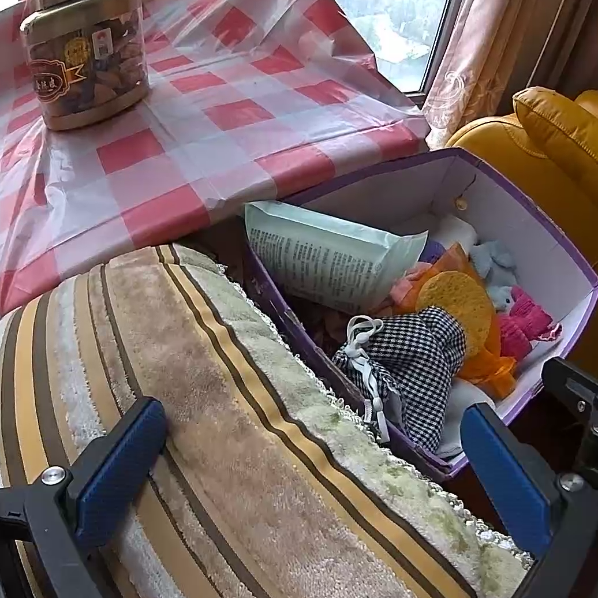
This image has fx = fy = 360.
If a gradient fades the image to black at its bottom edge, which of the gold-lidded jar or the pale green packet located at <342, 265> would be dimmed more?
The pale green packet.
When passing the pale green packet located at <342, 265> over to the gold-lidded jar, does the object travel rightward in the photo?
No.
Which side should I shove the gold-lidded jar from, right or left, so it slides out of the frame across the closer side edge?
Right.
